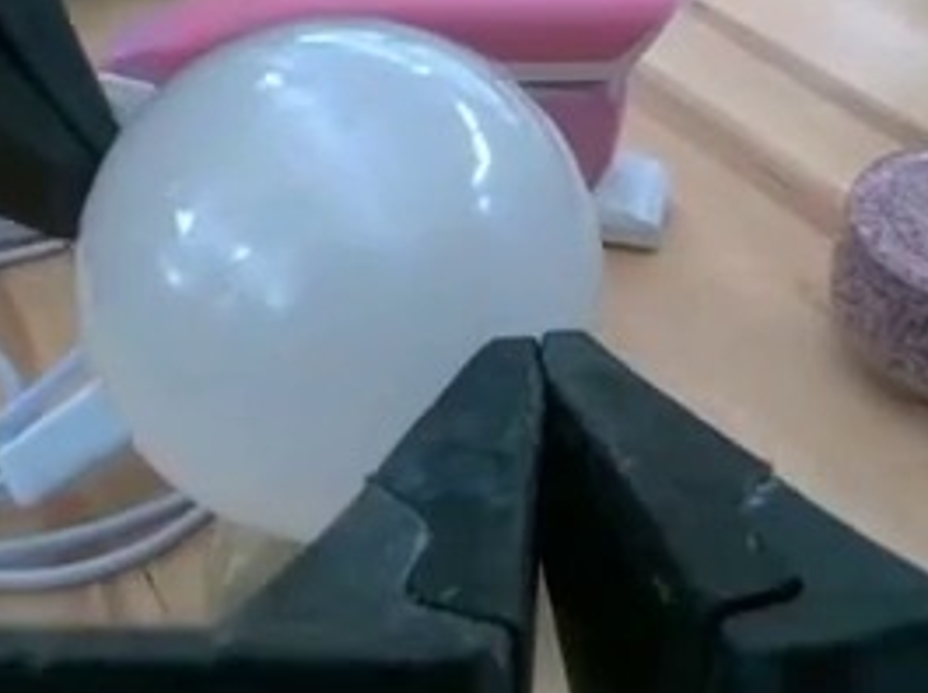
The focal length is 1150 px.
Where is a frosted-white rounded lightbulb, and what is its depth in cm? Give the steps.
Position in the image: (337, 211)
Endpoints: (111, 408), (520, 95)
Size in pixels = sqrt((520 - 111)**2 + (408 - 95)**2) = 515 px
True size ~ 6.2 cm
Distance from the camera = focal length * true size / size in pixels = 1150 * 6.2 / 515 = 13.8 cm
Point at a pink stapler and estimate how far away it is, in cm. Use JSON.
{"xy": [562, 19], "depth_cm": 26.5}
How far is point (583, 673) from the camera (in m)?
0.086
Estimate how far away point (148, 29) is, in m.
0.318
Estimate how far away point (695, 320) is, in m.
0.278
